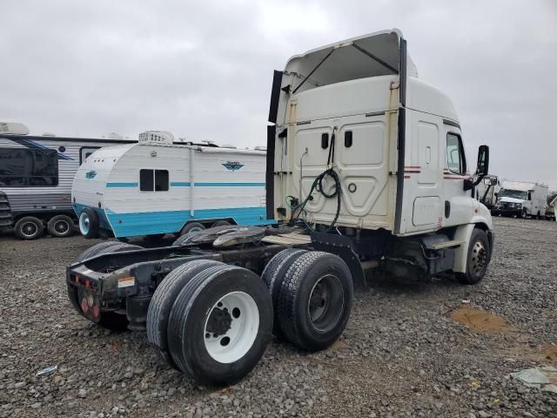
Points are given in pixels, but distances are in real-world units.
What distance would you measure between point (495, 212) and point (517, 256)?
810 inches

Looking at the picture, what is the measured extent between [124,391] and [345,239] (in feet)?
11.6

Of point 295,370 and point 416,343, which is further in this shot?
point 416,343

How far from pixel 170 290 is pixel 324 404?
1.61 meters

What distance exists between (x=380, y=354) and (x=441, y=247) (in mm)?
2564

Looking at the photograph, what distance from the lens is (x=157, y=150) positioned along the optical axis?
10.6m

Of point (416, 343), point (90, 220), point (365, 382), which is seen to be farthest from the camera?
point (90, 220)

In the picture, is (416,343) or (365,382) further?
(416,343)

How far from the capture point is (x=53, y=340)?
187 inches

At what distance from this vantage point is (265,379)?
153 inches

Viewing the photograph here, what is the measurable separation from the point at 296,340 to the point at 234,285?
3.54ft

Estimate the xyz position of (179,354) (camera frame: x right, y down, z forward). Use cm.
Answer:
(-80, 119, 343)

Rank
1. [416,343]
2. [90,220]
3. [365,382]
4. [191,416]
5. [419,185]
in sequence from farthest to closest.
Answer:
1. [90,220]
2. [419,185]
3. [416,343]
4. [365,382]
5. [191,416]

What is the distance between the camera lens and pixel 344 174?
627cm

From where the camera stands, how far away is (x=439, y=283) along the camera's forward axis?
7738mm

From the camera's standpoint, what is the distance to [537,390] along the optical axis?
3.79 meters

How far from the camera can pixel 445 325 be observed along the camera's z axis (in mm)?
5523

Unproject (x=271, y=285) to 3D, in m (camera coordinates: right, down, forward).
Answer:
(-0.07, 0.82, 4.52)

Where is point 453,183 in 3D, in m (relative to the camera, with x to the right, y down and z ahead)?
(2.83, -0.41, 6.81)

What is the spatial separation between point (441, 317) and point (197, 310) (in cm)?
383

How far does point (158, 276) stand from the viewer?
4180 mm

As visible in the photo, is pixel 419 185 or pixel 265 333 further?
pixel 419 185

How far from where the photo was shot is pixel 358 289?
282 inches
